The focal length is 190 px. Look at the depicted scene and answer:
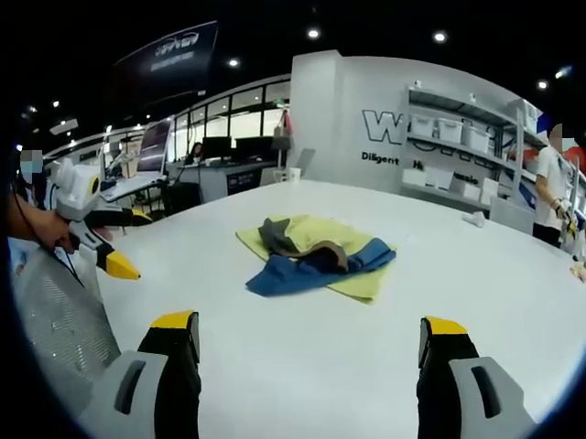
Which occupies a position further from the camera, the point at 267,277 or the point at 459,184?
the point at 459,184

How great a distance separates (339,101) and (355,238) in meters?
2.648

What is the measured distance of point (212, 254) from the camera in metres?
0.365

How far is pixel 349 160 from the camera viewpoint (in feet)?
8.543

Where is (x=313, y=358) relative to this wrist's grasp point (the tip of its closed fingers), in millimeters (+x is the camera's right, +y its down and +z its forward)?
(-1, 87, 51)

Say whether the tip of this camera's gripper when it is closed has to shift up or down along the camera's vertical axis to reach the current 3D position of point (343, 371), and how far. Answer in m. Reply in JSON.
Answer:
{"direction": "down", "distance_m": 0.096}

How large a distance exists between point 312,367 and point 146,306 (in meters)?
0.257

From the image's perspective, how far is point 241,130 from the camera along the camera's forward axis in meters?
3.756

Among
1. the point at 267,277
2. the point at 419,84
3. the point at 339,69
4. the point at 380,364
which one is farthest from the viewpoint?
the point at 339,69

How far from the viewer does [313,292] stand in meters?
0.287

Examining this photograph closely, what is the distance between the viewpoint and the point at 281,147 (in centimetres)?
254.0

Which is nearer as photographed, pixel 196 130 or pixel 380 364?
pixel 380 364

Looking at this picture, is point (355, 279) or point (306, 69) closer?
point (355, 279)

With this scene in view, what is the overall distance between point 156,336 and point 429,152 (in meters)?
2.854

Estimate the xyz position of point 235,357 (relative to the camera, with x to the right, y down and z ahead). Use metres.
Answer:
(-0.076, 0.142, 0.171)

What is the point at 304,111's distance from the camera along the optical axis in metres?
2.400

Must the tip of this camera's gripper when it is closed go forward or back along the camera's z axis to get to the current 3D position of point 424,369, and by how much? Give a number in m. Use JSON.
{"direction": "back", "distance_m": 0.071}

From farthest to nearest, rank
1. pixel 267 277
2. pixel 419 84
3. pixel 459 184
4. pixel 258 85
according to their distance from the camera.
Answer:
1. pixel 258 85
2. pixel 459 184
3. pixel 419 84
4. pixel 267 277

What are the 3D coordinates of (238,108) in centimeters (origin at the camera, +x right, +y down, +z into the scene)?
(-149.7, -274.3, 360.6)

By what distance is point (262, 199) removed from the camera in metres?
0.744

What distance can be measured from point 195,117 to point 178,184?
354.7cm

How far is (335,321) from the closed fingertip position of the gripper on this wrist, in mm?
127

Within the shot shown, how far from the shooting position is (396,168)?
92.42 inches

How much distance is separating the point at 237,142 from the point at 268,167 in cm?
170.2

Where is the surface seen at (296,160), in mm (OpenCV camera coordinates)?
(-119, -999, 2713)

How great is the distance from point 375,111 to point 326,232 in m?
2.597

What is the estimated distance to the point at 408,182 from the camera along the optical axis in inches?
72.82
